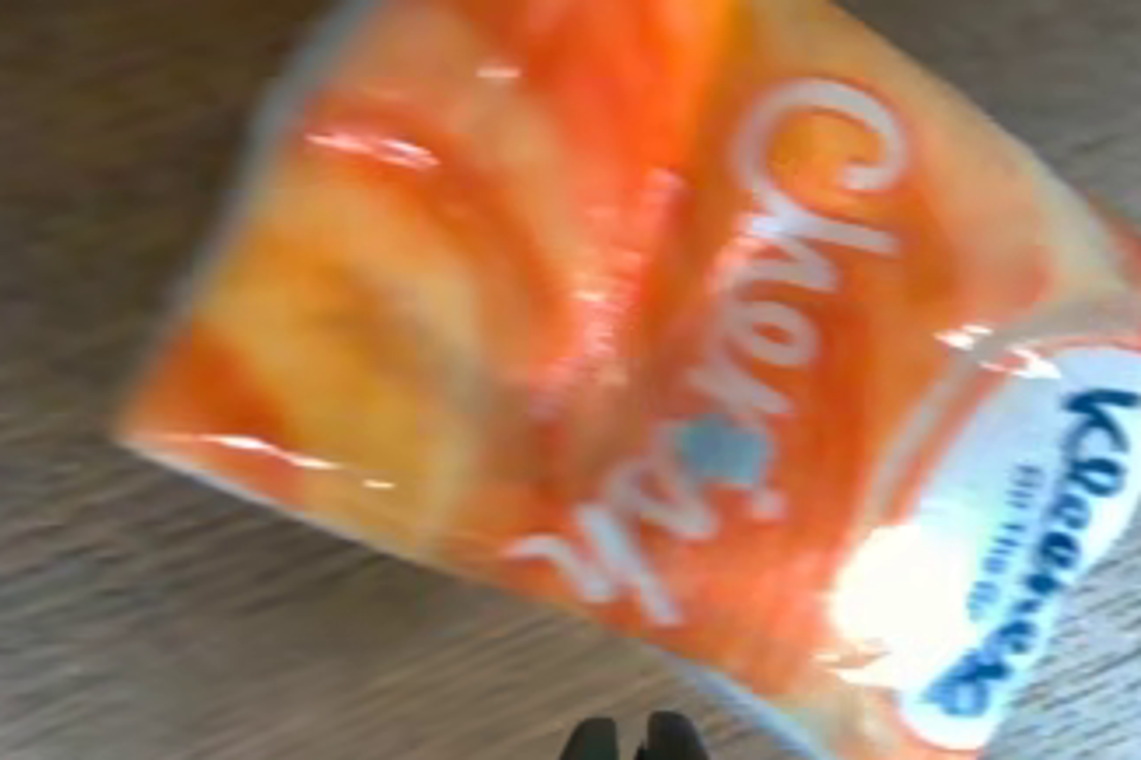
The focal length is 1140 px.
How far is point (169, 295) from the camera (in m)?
0.097
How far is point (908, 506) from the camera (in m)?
0.083
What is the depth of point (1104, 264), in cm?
8.5
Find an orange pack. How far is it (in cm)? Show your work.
Pixel: (666, 334)
Edges: (284, 85), (1124, 518)
Span in pixels = √((1124 - 284)² + (518 - 85)²) = 945 px
Physical span ≈ 7.0 cm
Depth = focal length · physical span / span in pixels = 1140 · 7.0 / 945 = 8.4 cm
